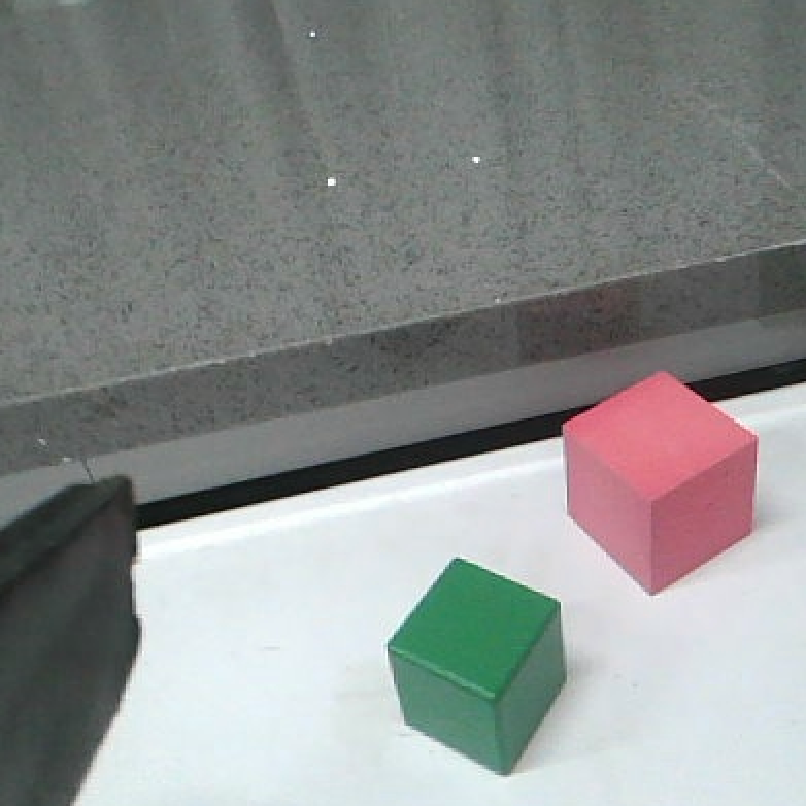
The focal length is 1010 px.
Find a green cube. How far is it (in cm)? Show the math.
Pixel: (475, 654)
Edges: (435, 738), (518, 584)
Span in pixels = √((518 − 435)² + (738 − 584)²) = 175 px
True span ≈ 6.7 cm
Distance from the camera = focal length × true span / span in pixels = 1010 × 6.7 / 175 = 38.7 cm
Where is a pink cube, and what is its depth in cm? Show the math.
Pixel: (658, 462)
Edges: (612, 397), (715, 555)
Span in pixels = √((715 − 612)² + (555 − 397)²) = 189 px
True span ≈ 8.2 cm
Distance from the camera = focal length × true span / span in pixels = 1010 × 8.2 / 189 = 43.8 cm
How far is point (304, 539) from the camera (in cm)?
49.3
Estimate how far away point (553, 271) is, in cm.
48.7
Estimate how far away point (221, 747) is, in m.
0.407
